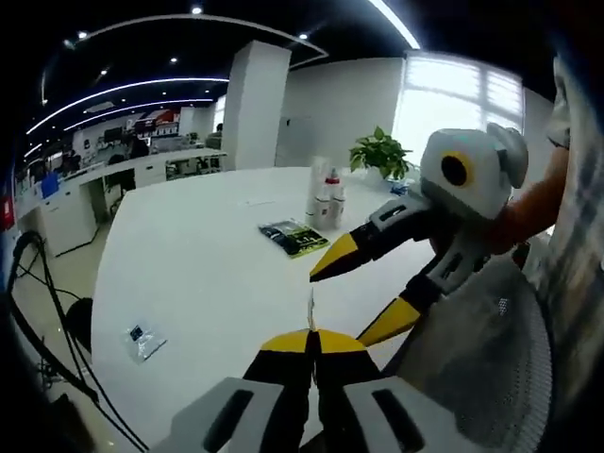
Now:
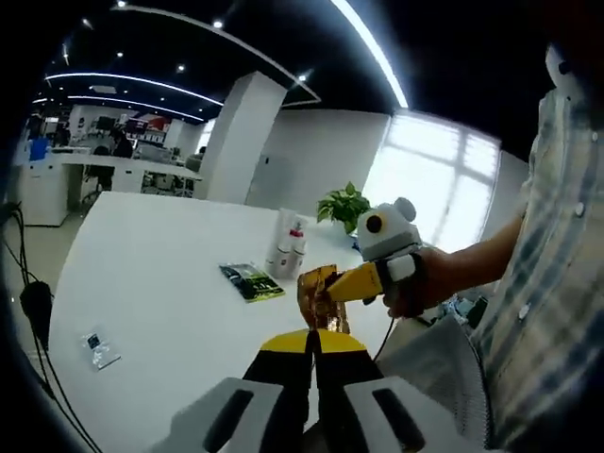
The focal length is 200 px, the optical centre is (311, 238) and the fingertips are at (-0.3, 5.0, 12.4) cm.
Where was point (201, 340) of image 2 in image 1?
[247, 305]
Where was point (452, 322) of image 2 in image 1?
[509, 264]
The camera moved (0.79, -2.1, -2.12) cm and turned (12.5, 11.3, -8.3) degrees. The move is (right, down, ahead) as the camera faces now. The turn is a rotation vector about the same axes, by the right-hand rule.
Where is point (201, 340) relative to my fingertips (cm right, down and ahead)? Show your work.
Same point in image 1: (247, 305)
Lens distortion: too large to triangulate
Depth ≈ 23.6 cm
Right of the camera ≈ -16.3 cm
Down from the camera ≈ 15.2 cm
From the fingertips = (right, down, depth) − fingertips = (-16.3, 15.2, 23.6) − (-0.3, 5.0, 12.4) = (-16.0, 10.2, 11.2) cm
Between the fingers? no
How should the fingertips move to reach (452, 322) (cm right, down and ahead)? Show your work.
Same point in image 1: (509, 264)
Lens distortion: too large to triangulate
Depth ≈ 23.0 cm
Right of the camera ≈ 21.8 cm
Down from the camera ≈ 13.0 cm
From the fingertips = (right, down, depth) − fingertips = (21.8, 13.0, 23.0) − (-0.3, 5.0, 12.4) = (22.1, 8.0, 10.6) cm
Between the fingers? no
